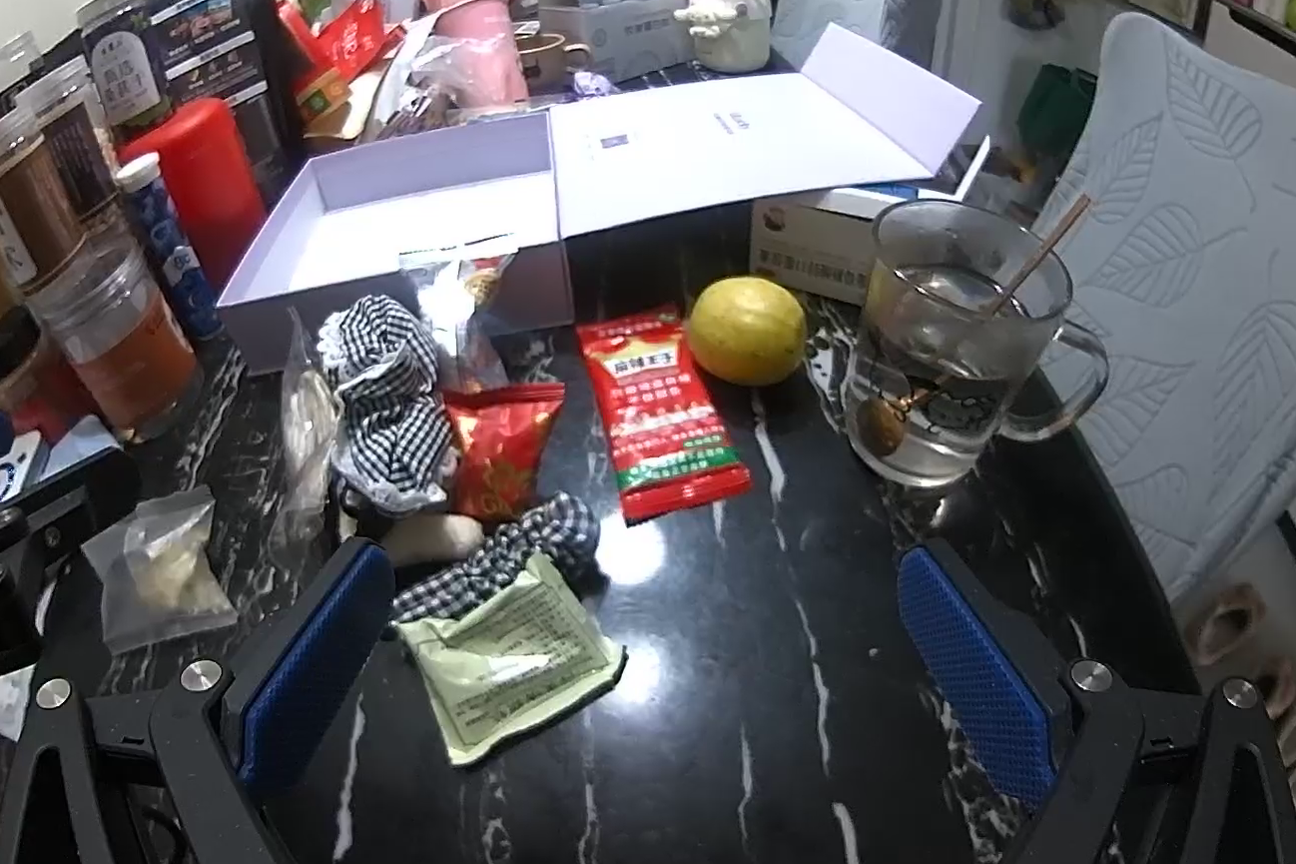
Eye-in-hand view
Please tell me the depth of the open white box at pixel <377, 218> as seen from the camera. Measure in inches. 19 inches
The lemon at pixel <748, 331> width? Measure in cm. 6 centimeters
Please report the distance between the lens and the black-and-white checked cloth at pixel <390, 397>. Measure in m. 0.24 meters
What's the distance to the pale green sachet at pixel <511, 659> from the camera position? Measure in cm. 20 centimeters
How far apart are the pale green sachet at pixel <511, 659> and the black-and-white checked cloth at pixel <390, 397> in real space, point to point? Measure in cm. 12 centimeters
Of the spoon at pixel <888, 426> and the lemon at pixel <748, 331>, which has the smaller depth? the spoon
